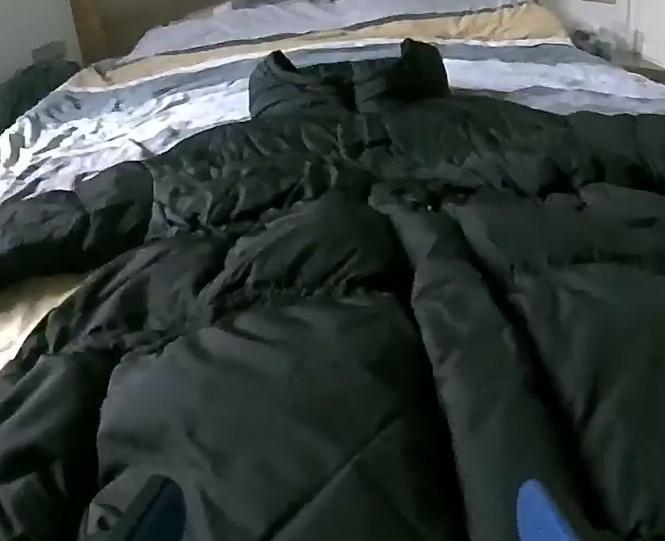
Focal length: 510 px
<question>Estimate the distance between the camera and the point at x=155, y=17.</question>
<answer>around 178.3 centimetres</answer>
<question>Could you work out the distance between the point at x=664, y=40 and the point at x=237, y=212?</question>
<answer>around 212.2 centimetres</answer>
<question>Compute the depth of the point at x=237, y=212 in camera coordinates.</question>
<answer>around 42.0 centimetres</answer>
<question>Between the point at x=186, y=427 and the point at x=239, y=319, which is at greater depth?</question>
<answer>the point at x=239, y=319</answer>
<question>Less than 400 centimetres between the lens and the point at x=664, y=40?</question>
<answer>yes</answer>
